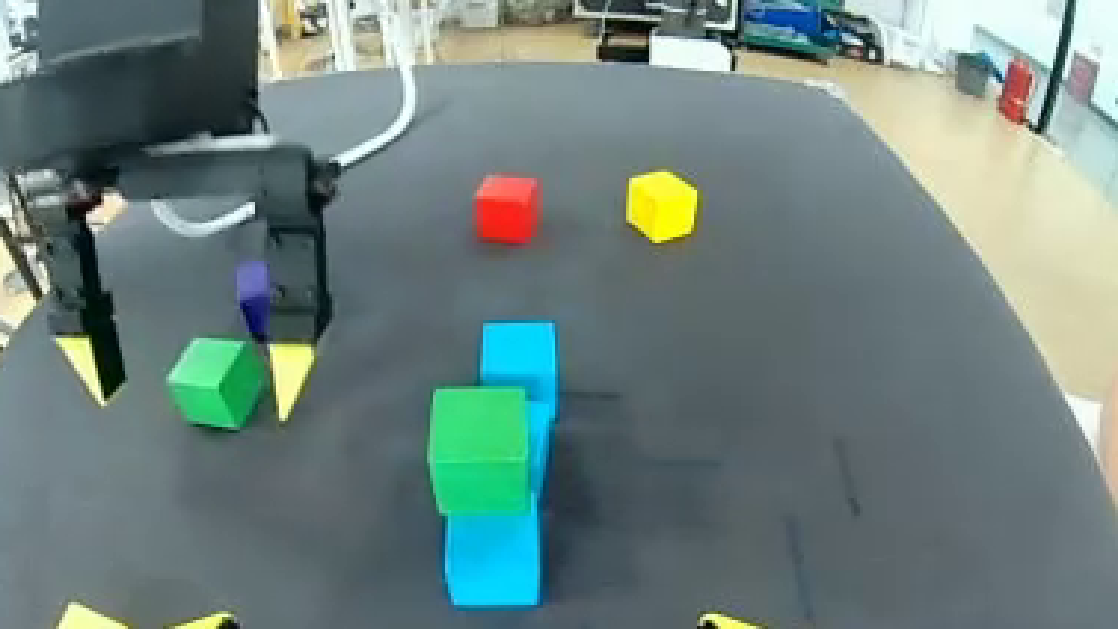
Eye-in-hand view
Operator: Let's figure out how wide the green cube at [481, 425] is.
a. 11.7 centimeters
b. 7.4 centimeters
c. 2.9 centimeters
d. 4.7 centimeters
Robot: c. 2.9 centimeters
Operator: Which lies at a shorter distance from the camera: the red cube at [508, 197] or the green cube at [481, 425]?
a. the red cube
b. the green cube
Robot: b. the green cube
